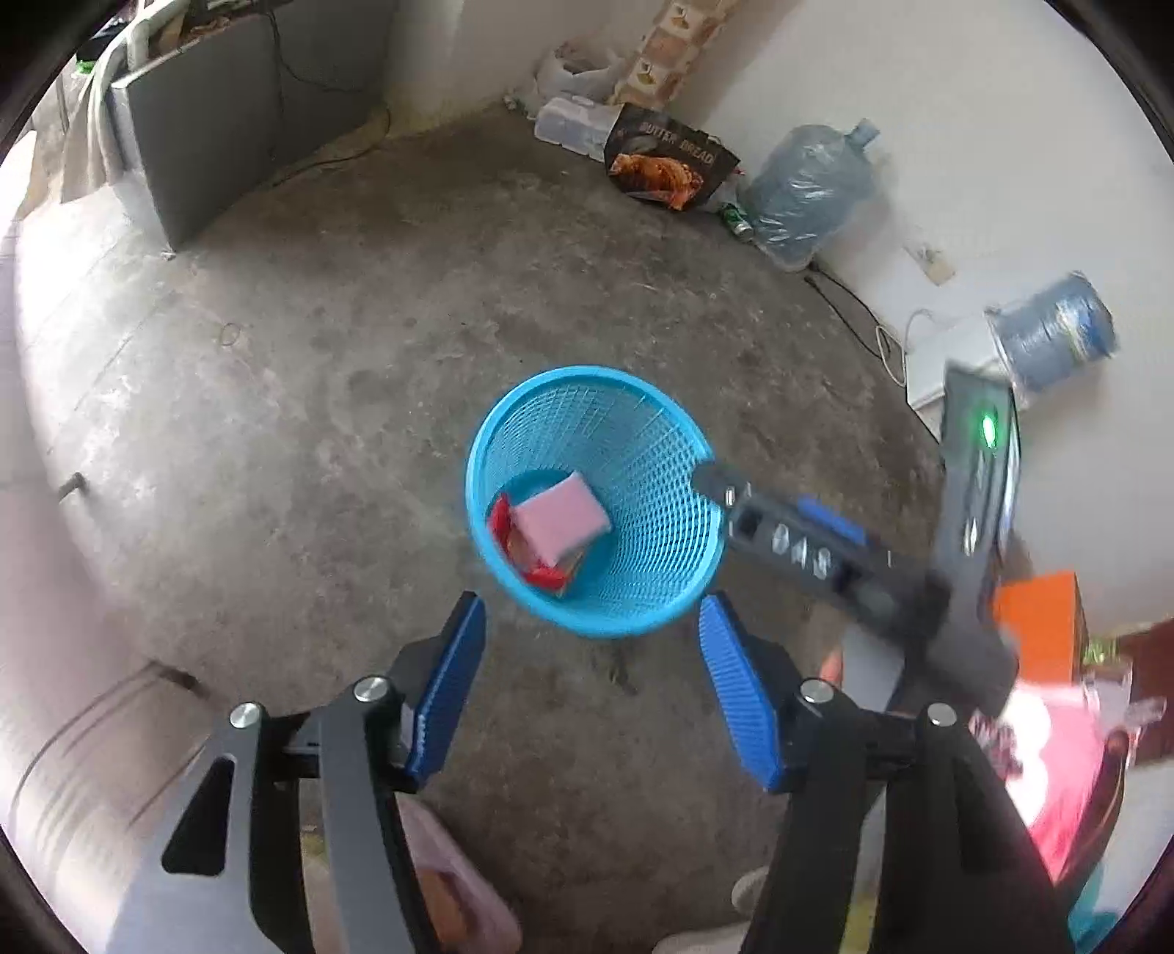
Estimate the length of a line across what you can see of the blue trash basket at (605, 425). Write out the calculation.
Physical span ≈ 24.8 cm
Edge pixels: (571, 367), (614, 637)
Apparent span = √((614 - 571)² + (637 - 367)²) = 273 px
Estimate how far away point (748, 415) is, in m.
0.788
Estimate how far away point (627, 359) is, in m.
0.722
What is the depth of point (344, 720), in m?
0.066
